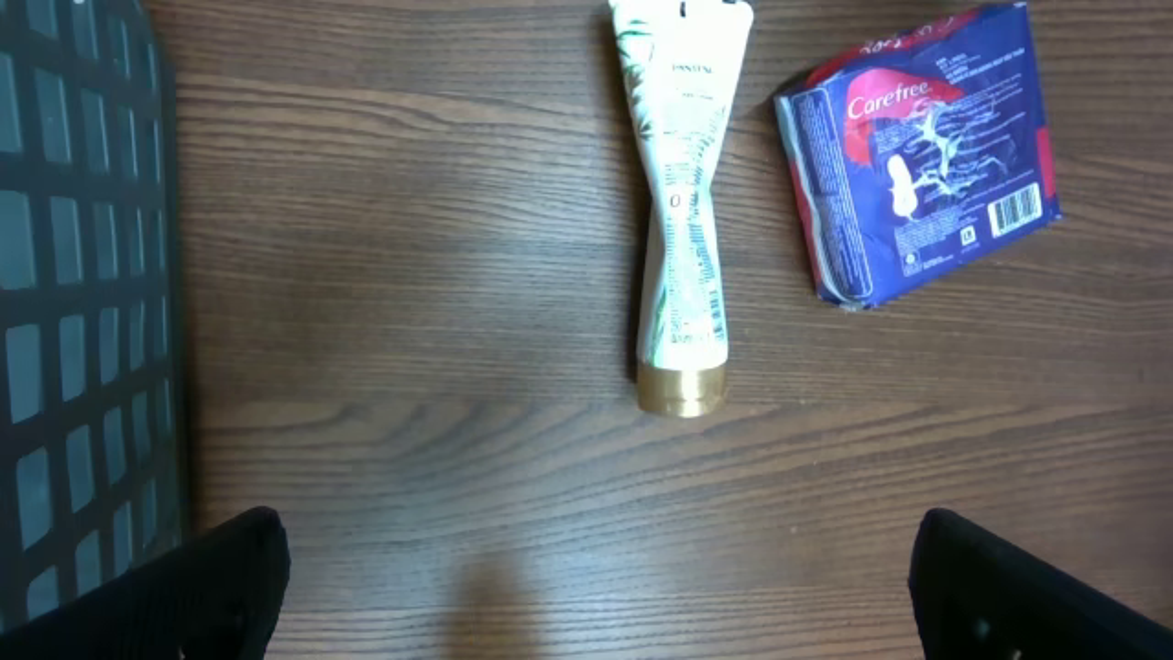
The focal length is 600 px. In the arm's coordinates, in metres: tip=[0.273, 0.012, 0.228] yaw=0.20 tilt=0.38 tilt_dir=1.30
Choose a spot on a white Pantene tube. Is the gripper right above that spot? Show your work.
White Pantene tube: pixel (679, 37)
Going straight down, the gripper lands at: (509, 341)
Gap right in the image ≈ 0.079 m
Gap up in the image ≈ 0.151 m
Image right, in the arm's axes = (cos(yaw), sin(yaw)) = (cos(0.20), sin(0.20)) = (0.980, 0.199)
Image up, in the arm's axes = (-sin(yaw), cos(yaw)) = (-0.199, 0.980)
Move = gap right × image right + gap up × image up = 0.079 × (0.980, 0.199) + 0.151 × (-0.199, 0.980) = (0.047, 0.164) m
Target = tip + move = (0.273, 0.012) + (0.047, 0.164) = (0.320, 0.176) m
Length of the move = √(0.047² + 0.164²) = 0.171 m
Lined up (within 0.02 m)? 0.171 ≥ 0.02, so no
